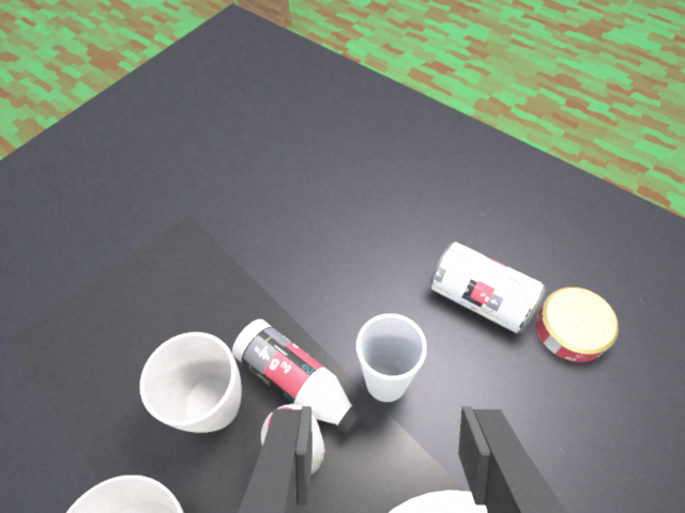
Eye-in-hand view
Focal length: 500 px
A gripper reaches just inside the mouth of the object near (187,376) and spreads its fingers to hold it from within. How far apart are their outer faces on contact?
Approx. 86mm.

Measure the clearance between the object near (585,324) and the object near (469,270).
Approx. 7mm.

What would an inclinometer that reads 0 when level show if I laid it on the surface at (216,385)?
Approx. 0°.

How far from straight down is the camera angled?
Approx. 32°.

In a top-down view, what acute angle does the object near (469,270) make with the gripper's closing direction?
Approx. 32°.

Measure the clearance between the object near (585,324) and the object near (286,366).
Approx. 233mm.

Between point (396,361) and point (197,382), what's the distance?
Approx. 232mm.

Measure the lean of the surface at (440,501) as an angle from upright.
Approx. 77°.

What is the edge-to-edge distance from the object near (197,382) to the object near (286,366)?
Approx. 14mm.

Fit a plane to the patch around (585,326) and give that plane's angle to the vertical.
Approx. 90°.

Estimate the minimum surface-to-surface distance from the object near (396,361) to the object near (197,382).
Approx. 122mm.

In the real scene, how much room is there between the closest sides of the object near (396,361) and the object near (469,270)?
Approx. 97mm.

